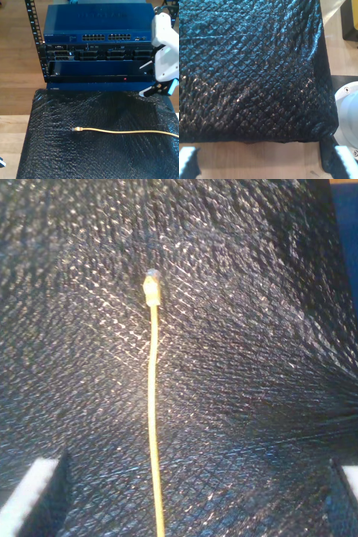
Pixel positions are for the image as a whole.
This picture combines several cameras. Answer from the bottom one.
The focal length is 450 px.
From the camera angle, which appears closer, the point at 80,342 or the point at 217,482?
the point at 217,482

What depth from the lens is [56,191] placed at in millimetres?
448

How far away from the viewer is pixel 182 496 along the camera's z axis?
0.378 metres

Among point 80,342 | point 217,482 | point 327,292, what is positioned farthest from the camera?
point 327,292

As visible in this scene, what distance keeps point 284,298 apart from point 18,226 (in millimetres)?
260

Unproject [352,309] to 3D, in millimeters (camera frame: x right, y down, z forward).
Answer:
(171, -48, 443)

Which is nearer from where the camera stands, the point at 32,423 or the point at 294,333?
the point at 32,423

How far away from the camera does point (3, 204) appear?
1.442 ft

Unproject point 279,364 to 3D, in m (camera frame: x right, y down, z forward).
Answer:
(0.094, 0.006, 0.420)

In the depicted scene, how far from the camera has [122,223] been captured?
17.45 inches

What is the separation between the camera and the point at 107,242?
43.7 cm

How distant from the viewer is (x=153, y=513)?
1.221 ft

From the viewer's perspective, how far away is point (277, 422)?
1.322ft

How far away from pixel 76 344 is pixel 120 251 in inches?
3.89

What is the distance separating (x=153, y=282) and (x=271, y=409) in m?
0.157

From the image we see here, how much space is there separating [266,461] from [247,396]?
0.059 meters

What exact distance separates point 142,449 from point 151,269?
16.8 centimetres

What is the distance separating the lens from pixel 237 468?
0.387 meters

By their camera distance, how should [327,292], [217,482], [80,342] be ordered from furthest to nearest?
[327,292] > [80,342] > [217,482]

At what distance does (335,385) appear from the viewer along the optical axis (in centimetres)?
41.8

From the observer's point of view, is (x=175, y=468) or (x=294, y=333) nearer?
(x=175, y=468)

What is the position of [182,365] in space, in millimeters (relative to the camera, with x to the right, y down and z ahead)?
(3, 7, 412)

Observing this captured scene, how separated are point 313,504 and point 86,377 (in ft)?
0.727
